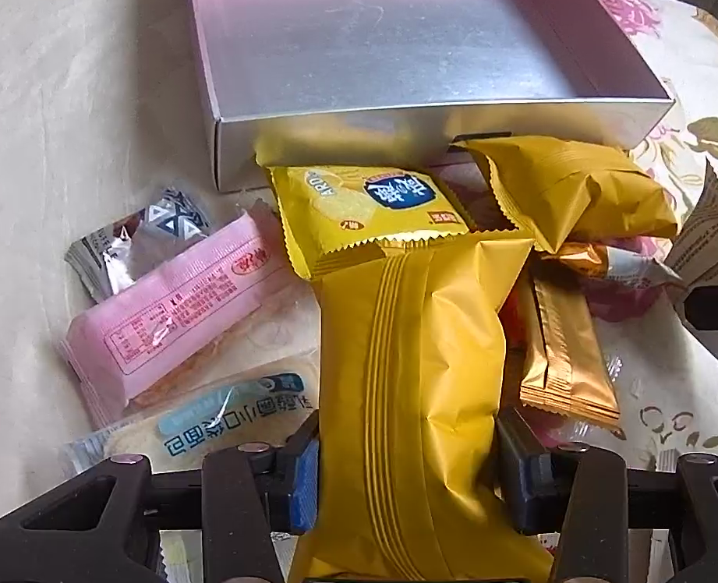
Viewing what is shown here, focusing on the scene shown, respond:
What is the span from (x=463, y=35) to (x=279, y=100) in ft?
0.442

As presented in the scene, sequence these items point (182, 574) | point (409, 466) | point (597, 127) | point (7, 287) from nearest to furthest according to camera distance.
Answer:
point (409, 466) < point (182, 574) < point (7, 287) < point (597, 127)

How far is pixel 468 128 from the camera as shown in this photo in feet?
0.841

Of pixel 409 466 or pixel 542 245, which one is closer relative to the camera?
pixel 409 466

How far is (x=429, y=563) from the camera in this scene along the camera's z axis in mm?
109

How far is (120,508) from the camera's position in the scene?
0.260 feet

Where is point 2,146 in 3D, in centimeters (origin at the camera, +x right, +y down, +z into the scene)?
(-17.4, -6.8, 23.7)

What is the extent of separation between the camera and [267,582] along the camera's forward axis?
0.210 ft

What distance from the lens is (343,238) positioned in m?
0.211

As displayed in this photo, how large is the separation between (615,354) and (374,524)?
0.180m

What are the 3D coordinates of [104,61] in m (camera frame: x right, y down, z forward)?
(-0.138, -0.120, 0.272)

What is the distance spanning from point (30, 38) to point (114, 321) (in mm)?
198

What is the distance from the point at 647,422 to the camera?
23.6 cm

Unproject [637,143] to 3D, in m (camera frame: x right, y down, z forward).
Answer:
(0.167, -0.090, 0.315)

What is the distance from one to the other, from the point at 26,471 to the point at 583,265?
23.8cm

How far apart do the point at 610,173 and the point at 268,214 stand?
150mm

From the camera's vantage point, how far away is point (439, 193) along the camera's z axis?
0.251 m

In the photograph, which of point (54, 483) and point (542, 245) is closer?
point (54, 483)

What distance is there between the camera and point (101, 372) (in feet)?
0.617

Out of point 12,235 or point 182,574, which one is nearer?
point 182,574

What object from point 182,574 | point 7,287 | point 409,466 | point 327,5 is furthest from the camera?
point 327,5

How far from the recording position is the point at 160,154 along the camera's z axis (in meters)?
0.254

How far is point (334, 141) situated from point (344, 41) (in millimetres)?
106
